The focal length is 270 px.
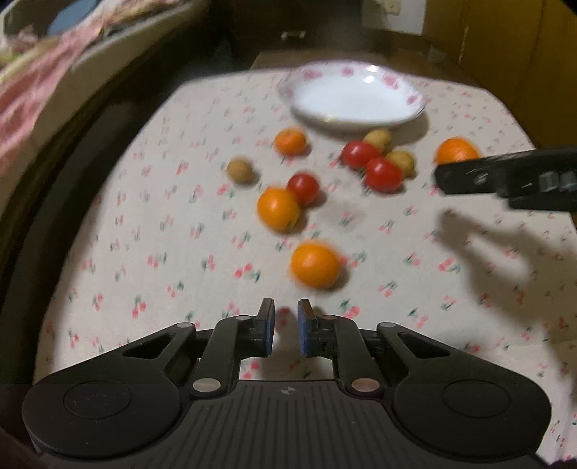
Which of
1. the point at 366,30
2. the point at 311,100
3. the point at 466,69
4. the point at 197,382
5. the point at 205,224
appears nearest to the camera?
the point at 197,382

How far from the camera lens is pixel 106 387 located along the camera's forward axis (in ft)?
0.165

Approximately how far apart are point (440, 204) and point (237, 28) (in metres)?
1.058

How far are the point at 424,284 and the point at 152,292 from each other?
214 millimetres

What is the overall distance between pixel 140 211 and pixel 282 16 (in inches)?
39.55

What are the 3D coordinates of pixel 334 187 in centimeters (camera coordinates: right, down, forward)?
(4.2, -5.1, 24.2)

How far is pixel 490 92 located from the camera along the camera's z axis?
67.6cm

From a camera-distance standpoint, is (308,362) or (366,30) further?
(366,30)

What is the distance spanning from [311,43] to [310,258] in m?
1.085

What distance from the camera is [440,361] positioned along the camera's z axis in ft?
0.206

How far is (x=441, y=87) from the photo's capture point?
0.342 m

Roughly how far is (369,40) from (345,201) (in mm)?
1444

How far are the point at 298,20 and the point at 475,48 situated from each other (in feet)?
2.380

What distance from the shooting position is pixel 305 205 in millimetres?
232

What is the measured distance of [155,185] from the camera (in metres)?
0.259

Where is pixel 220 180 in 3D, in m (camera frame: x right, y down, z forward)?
(-0.067, -0.062, 0.256)

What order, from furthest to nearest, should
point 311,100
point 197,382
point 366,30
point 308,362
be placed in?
point 366,30
point 311,100
point 308,362
point 197,382

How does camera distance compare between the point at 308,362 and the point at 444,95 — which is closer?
the point at 308,362

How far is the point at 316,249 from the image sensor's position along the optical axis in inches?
6.94

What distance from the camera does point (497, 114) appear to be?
0.306 metres

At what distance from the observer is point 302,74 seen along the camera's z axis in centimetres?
32.9

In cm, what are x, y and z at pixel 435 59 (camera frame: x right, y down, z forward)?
(76.7, -96.1, 100.8)

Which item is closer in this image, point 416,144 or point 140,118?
point 416,144
